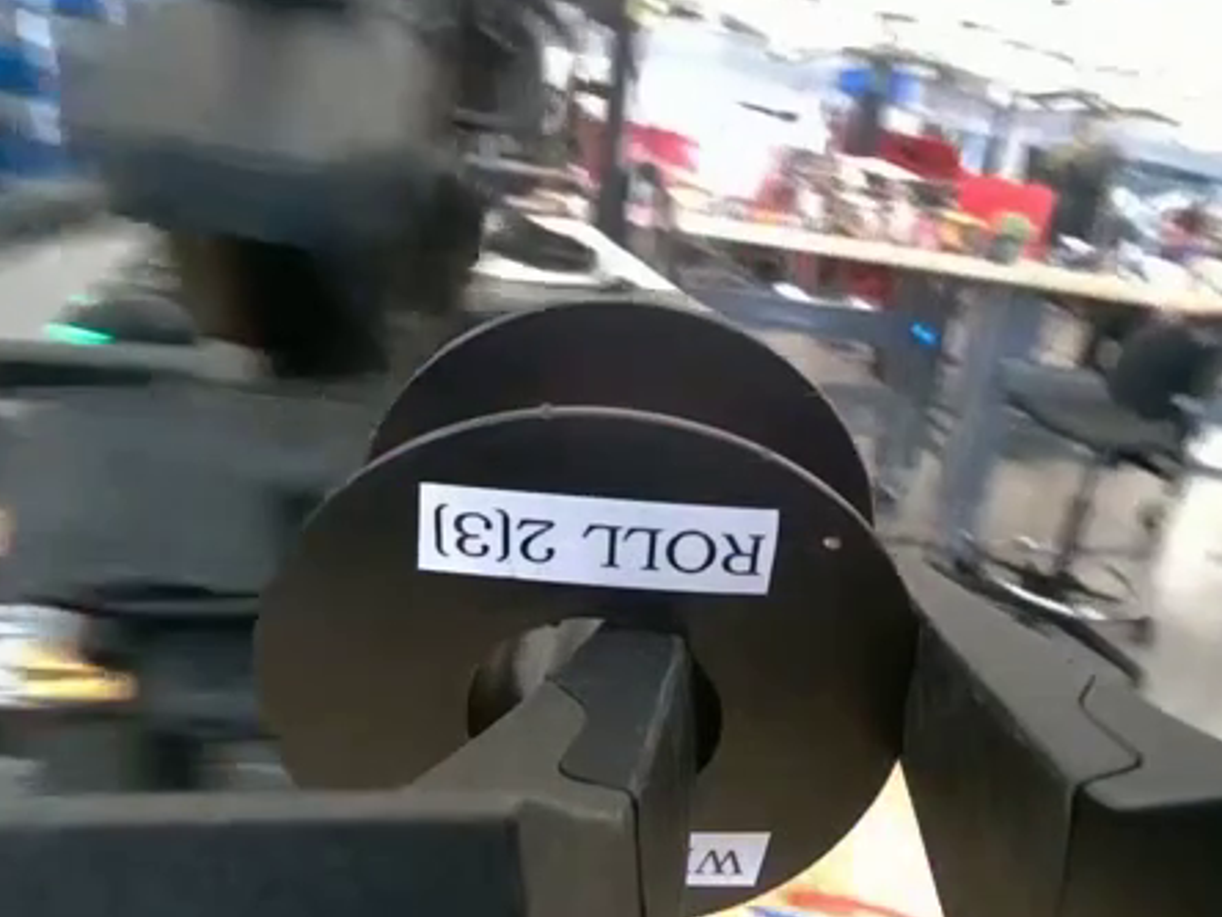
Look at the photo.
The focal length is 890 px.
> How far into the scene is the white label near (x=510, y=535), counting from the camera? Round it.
3 inches.
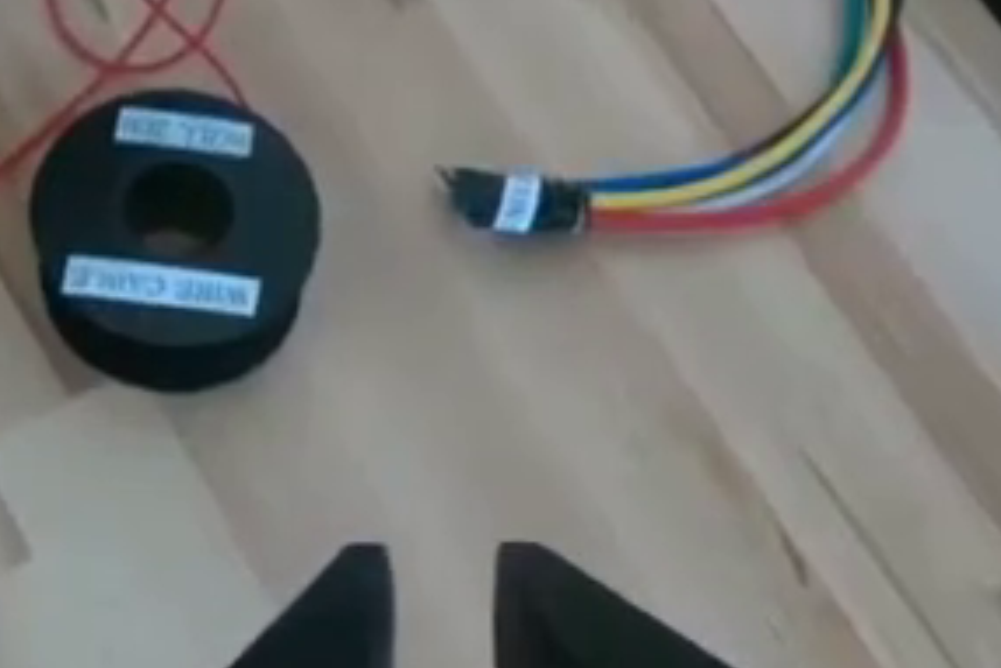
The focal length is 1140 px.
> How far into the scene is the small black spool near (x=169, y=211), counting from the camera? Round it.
11 inches.
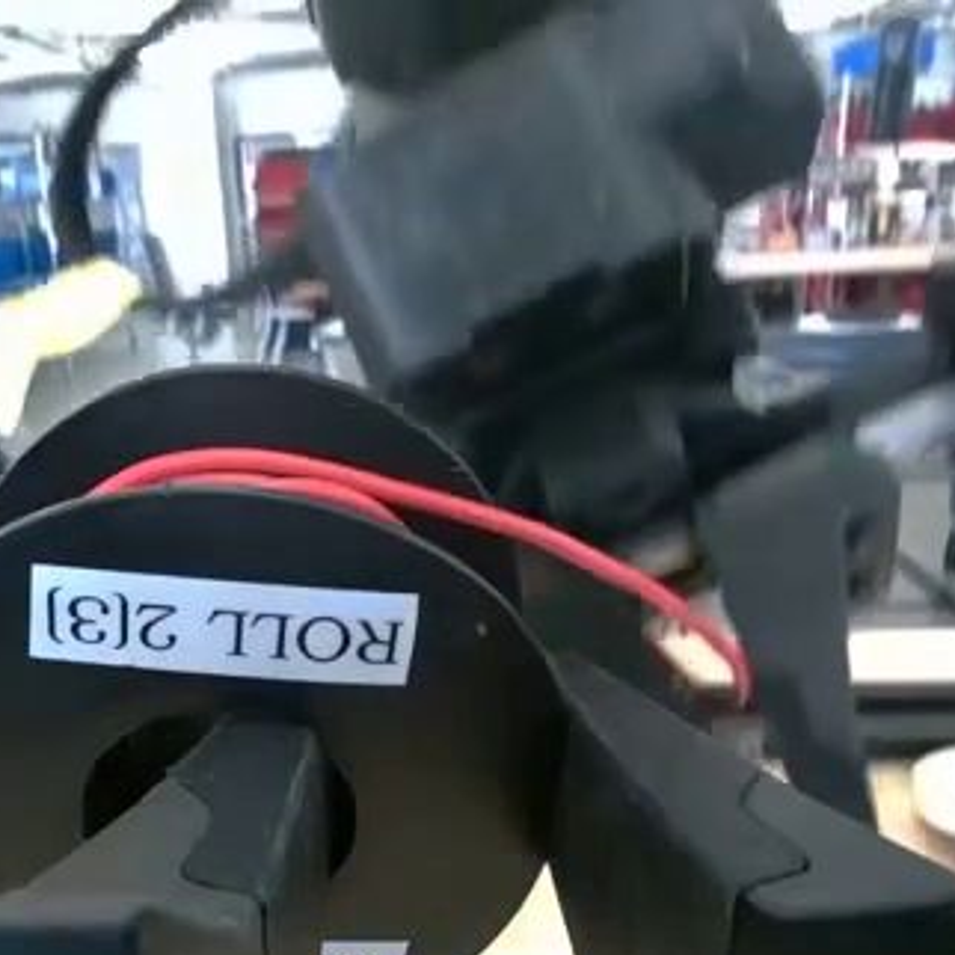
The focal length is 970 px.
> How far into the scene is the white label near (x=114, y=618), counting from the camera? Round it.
3 inches.
